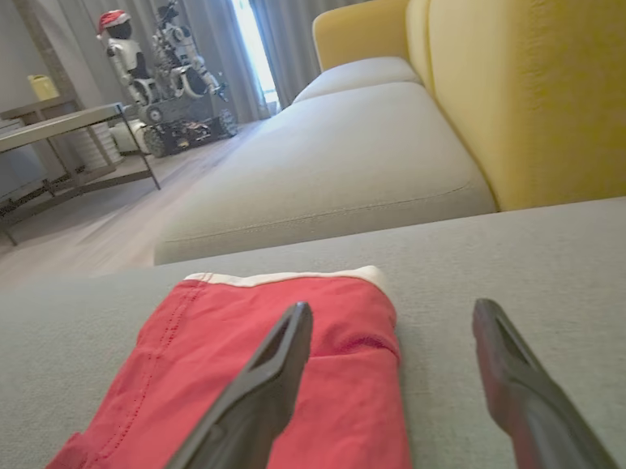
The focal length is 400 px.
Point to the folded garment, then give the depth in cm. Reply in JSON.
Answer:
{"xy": [192, 396], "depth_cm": 19.8}

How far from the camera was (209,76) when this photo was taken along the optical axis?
11.149 ft

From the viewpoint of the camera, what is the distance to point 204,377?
0.651ft

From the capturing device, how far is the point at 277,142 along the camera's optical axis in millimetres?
968

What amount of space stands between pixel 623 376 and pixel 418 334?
11.6 centimetres

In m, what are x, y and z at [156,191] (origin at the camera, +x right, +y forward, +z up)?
(-0.841, 2.418, 0.226)

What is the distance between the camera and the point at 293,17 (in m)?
3.501

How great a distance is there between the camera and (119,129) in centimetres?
360.2

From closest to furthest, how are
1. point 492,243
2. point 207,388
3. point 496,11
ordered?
1. point 207,388
2. point 492,243
3. point 496,11

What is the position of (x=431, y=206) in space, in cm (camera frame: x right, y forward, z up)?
(17.4, 57.9, 4.3)

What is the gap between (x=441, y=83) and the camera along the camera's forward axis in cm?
115.7

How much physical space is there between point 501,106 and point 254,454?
1.858ft

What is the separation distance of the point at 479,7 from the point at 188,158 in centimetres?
272.1

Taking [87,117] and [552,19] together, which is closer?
[552,19]

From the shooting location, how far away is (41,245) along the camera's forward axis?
80.43 inches

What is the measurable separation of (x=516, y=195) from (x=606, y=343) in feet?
1.263

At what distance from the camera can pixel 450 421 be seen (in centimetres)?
18.3

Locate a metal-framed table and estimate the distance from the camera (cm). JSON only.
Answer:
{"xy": [29, 135], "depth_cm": 204.5}

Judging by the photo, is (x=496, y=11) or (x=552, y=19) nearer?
(x=552, y=19)
